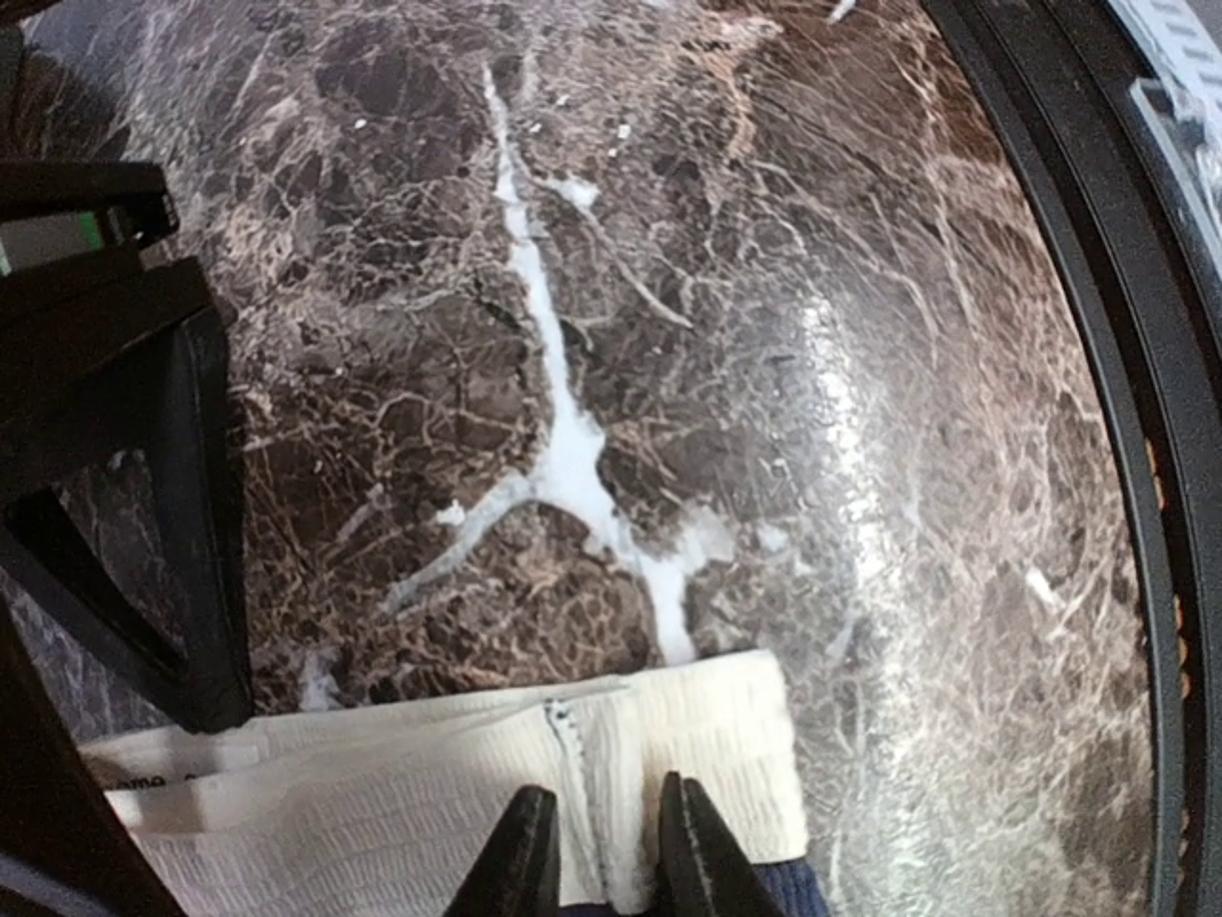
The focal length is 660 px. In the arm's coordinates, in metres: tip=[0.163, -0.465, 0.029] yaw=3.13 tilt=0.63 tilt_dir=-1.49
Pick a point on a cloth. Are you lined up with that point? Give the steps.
Cloth: at (367, 810)
Spot straight below the gripper: (615, 784)
Gap right in the picture ≈ -0.046 m
Gap up in the picture ≈ -0.008 m
Picture right, in the arm's axes = (cos(yaw), sin(yaw)) = (cos(3.13), sin(3.13)) = (-1.000, 0.012)
Picture up, in the arm's axes = (-sin(yaw), cos(yaw)) = (-0.012, -1.000)
Move = gap right × picture right + gap up × picture up = -0.046 × (-1.000, 0.012) + (-0.008) × (-0.012, -1.000) = (0.046, 0.007) m
Goal = tip + move = (0.163, -0.465) + (0.046, 0.007) = (0.209, -0.458) m
Length of the move = √(0.046² + 0.007²) = 0.047 m
Lined up (within 0.02 m)? 0.047 ≥ 0.02, so no
